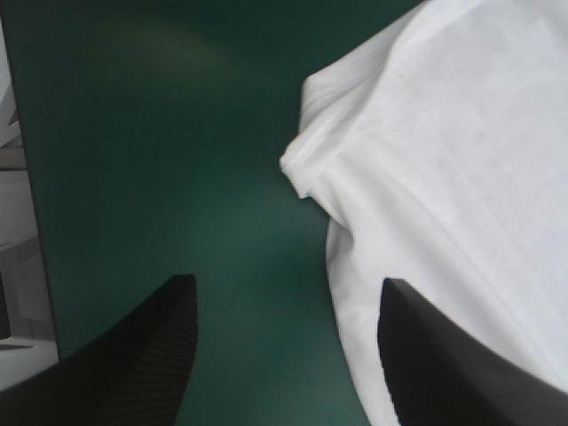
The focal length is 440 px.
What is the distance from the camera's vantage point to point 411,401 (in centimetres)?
9.6

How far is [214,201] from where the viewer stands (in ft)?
0.984

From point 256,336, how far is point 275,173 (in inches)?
4.30

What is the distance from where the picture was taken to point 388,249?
0.280 meters

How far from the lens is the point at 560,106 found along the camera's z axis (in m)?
0.296

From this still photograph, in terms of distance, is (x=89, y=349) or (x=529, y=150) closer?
(x=89, y=349)

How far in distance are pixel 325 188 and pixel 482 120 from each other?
0.117 meters

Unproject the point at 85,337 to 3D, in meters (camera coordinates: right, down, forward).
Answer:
(-0.131, 0.097, 0.295)

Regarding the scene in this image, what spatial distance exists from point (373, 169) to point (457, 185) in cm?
5.6

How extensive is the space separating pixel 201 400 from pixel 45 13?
29.2 centimetres

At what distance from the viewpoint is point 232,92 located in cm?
30.8

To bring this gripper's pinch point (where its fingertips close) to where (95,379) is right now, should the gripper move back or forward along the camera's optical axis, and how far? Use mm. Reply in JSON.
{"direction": "back", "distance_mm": 51}

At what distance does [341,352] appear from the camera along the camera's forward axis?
0.285m

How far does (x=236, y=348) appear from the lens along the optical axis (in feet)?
0.948

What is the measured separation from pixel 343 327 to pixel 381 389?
0.140 feet

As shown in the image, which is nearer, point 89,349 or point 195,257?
point 89,349

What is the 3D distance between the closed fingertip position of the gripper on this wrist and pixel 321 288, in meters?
0.173

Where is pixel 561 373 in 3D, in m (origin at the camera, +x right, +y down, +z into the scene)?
(0.165, 0.107, 0.262)

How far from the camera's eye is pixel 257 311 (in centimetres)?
29.1

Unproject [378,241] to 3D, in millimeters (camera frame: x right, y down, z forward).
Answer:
(61, 32, 280)

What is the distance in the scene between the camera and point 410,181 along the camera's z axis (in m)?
0.288

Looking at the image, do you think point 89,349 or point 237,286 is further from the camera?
point 237,286

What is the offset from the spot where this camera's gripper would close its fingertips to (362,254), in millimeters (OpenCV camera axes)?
(49, 7, 156)

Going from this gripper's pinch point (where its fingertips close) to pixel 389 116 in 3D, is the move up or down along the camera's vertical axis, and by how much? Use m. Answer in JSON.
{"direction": "up", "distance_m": 0.083}

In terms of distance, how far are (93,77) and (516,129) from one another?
29.4 cm
